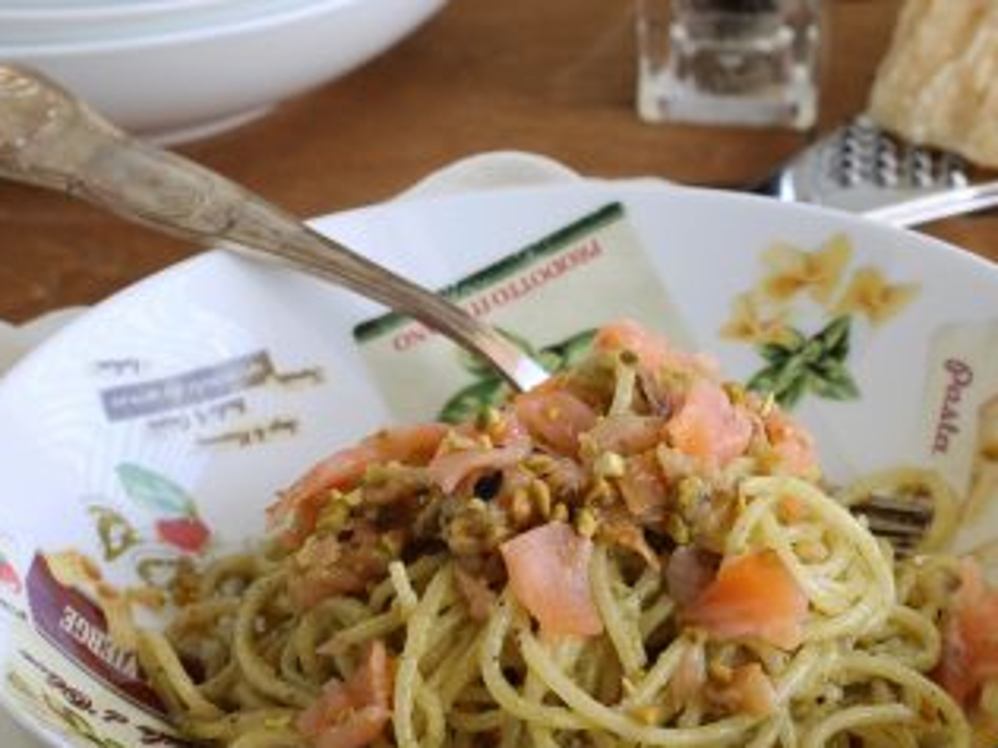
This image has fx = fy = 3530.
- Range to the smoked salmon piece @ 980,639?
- ~0.702 metres.
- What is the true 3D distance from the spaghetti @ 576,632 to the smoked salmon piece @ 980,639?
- ~0.085 metres.
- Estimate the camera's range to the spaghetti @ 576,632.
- ~0.677 metres.
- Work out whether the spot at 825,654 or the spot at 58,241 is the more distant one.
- The spot at 58,241.
